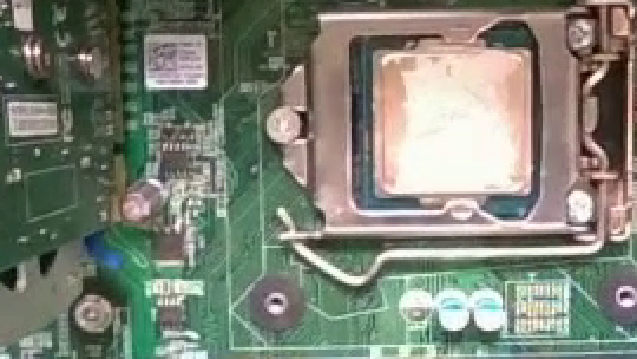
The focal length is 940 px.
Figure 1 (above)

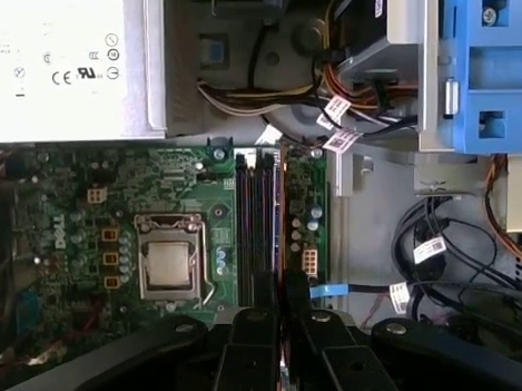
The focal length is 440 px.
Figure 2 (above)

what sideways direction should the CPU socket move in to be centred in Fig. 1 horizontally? Left
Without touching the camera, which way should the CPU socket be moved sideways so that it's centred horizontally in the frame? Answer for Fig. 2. Right
